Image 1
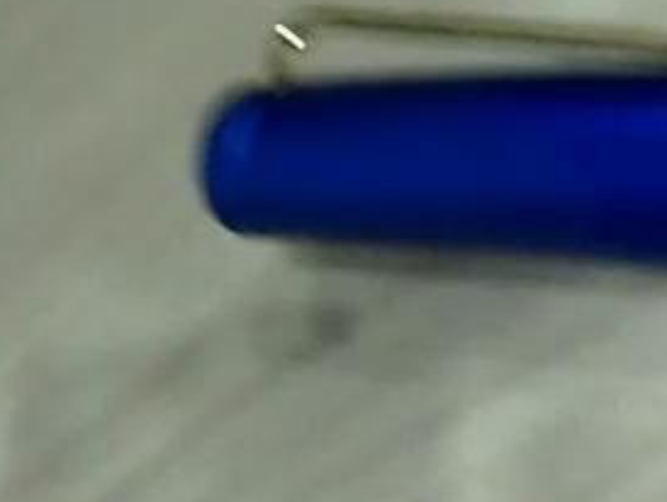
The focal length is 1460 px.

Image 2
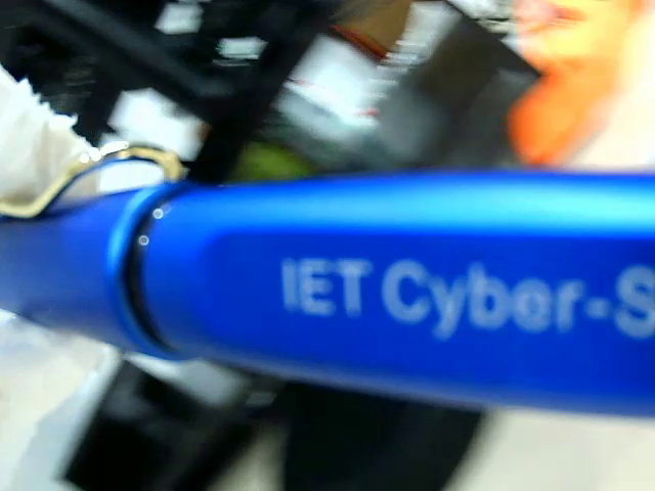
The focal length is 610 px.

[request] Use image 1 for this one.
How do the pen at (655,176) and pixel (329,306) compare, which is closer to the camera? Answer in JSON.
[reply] {"answer": "pen at (655,176)"}
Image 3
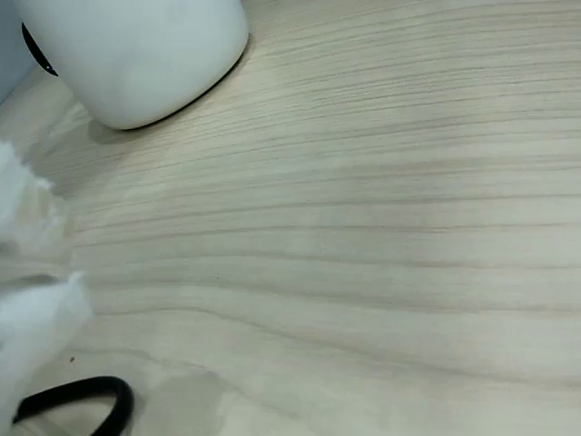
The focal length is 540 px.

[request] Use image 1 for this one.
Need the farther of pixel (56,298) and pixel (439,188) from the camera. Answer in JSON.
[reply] {"answer": "pixel (56,298)"}
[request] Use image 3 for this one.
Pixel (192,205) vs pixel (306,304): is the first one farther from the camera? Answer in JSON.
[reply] {"answer": true}
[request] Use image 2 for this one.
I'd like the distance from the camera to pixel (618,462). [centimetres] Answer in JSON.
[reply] {"answer_cm": 14.0}
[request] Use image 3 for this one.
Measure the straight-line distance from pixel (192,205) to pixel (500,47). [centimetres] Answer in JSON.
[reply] {"answer_cm": 10.1}
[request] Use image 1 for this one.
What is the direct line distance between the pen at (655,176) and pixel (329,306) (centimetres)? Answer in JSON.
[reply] {"answer_cm": 3.6}
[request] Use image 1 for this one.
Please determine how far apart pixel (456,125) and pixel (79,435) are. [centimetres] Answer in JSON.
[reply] {"answer_cm": 5.3}
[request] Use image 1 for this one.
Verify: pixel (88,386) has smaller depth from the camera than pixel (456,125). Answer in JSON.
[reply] {"answer": false}
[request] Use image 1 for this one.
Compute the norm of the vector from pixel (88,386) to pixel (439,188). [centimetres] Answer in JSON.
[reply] {"answer_cm": 4.9}
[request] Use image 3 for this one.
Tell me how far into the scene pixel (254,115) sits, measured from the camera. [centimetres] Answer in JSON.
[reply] {"answer_cm": 17.1}
